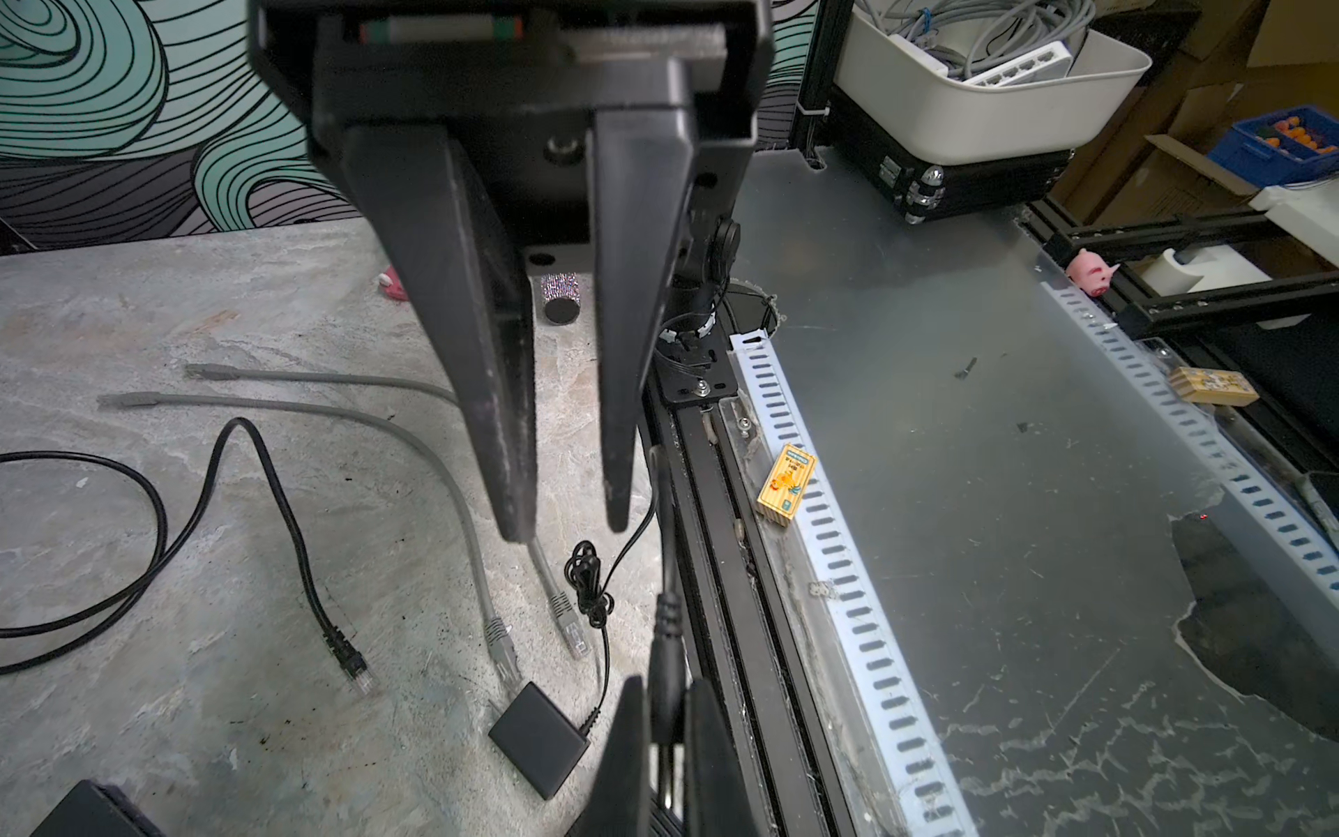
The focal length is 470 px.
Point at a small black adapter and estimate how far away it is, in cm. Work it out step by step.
Location: (532, 734)
Endpoints: (508, 707), (569, 773)
Span in pixels = sqrt((569 - 508)^2 + (773 - 707)^2) = 90 px
Real span ≈ 5.0 cm
Distance = focal length * real span / span in pixels = 470 * 5.0 / 90 = 26.1 cm
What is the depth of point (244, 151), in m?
0.560
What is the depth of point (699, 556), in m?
0.359
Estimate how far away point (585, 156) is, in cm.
9.9
